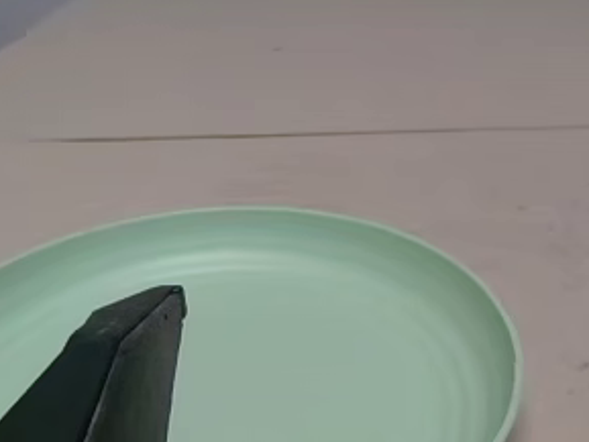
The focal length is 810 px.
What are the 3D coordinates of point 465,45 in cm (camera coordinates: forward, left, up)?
(66.0, -14.2, 14.5)

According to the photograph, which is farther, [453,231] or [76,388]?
[453,231]

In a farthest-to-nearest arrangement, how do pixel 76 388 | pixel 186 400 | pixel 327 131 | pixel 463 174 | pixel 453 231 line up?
pixel 327 131
pixel 463 174
pixel 453 231
pixel 186 400
pixel 76 388

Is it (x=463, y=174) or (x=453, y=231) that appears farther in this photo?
(x=463, y=174)

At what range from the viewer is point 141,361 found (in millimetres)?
104

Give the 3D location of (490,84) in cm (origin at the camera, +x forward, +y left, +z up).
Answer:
(56.4, -13.9, 9.7)

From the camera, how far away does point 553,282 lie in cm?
31.7

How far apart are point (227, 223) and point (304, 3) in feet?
1.920

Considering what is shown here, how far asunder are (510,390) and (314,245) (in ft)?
0.388

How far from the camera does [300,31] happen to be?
0.748 meters

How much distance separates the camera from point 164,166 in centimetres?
46.1

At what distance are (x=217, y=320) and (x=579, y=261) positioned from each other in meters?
0.154

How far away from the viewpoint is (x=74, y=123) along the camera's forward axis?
540 millimetres

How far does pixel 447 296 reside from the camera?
27.3 cm

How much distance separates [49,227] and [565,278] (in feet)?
0.792

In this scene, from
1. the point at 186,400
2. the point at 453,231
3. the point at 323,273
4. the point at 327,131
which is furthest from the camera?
the point at 327,131

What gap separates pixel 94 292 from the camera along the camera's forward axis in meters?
0.311

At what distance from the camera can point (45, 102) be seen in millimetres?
588

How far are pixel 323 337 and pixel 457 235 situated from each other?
0.356ft

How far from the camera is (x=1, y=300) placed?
29.8 cm

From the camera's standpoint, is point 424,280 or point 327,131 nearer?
point 424,280

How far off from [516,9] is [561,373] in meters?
0.590

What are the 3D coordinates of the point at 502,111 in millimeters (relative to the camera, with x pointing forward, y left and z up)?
(509, -133, 71)
